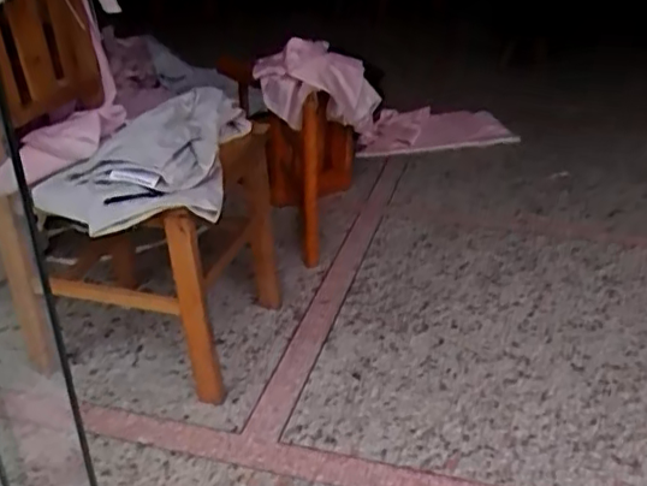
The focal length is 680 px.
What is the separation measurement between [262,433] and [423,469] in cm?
27.7

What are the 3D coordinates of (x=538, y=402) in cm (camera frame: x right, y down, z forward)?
(38.2, 28.4, 120.8)

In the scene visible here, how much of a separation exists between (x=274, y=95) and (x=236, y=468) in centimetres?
95.8

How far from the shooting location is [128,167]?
1040 millimetres

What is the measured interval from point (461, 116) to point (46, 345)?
154.9 cm

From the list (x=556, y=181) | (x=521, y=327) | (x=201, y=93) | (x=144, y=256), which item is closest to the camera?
(x=201, y=93)

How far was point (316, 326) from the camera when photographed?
1.41 meters

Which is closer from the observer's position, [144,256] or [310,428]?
[310,428]

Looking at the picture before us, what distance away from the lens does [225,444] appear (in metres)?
1.14

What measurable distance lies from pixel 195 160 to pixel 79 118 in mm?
269

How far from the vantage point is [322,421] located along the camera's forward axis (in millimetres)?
1180

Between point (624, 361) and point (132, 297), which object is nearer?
point (132, 297)

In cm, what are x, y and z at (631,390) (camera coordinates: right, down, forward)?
(56.0, 26.7, 123.0)

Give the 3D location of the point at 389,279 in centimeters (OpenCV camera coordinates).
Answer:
(15.0, 8.4, 154.7)

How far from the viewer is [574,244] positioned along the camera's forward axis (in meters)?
1.74

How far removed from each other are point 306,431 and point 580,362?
541mm

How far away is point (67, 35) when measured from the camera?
125.0cm

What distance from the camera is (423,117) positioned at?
94.49 inches

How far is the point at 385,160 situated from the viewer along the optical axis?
2031 mm

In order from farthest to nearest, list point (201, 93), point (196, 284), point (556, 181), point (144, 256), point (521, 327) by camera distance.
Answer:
point (556, 181), point (144, 256), point (521, 327), point (201, 93), point (196, 284)

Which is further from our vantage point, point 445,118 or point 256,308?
point 445,118

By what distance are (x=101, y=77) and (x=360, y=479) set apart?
34.50 inches

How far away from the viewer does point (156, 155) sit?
3.434ft
